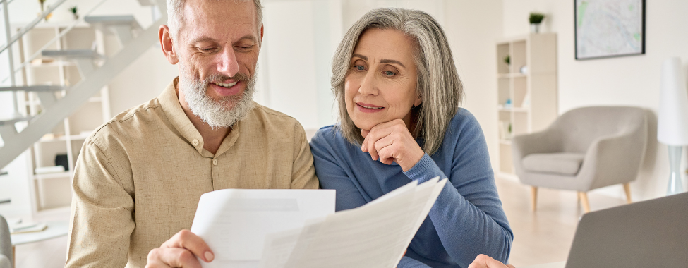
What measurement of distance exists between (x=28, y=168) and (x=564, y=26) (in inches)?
231

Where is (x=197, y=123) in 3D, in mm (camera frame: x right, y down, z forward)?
(-388, -27, 1324)

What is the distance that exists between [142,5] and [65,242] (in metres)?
2.02

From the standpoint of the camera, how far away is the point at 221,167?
4.22ft

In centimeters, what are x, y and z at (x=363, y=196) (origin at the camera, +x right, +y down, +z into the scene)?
(6, 17, 139)

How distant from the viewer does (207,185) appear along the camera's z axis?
1.27 m

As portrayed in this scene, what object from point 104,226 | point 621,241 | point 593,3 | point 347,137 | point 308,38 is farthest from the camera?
point 308,38

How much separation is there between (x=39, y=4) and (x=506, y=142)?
558cm

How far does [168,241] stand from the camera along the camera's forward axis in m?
0.82

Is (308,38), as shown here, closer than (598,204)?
No

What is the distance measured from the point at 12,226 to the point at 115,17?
1585 millimetres

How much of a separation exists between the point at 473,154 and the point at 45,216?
5343 mm

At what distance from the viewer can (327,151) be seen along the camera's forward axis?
1428 millimetres

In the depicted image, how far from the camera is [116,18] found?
12.0ft

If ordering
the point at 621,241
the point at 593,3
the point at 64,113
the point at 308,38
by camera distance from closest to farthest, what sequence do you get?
the point at 621,241, the point at 64,113, the point at 593,3, the point at 308,38

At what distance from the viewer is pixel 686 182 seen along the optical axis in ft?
12.9

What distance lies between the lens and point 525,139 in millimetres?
4453

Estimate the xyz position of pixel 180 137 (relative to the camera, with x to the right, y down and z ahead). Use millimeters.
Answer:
(-417, 10, 1275)

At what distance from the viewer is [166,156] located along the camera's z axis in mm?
1237

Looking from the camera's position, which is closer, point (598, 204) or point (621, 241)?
point (621, 241)

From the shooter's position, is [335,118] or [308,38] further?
[308,38]

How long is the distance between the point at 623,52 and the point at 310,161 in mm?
4116

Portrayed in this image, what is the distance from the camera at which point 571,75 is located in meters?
5.21
